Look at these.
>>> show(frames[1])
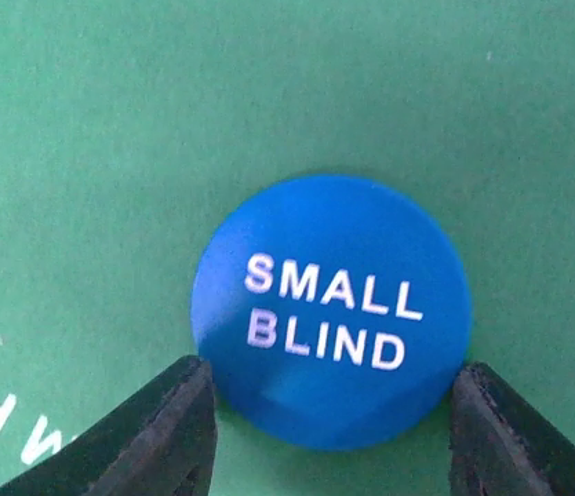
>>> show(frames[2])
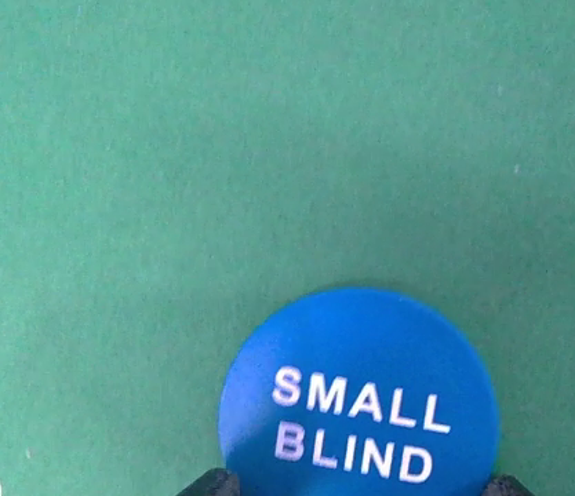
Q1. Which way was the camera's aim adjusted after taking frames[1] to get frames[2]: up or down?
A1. Up.

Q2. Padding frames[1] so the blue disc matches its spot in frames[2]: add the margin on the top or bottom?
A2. Top.

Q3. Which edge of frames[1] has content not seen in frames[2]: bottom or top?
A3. Bottom.

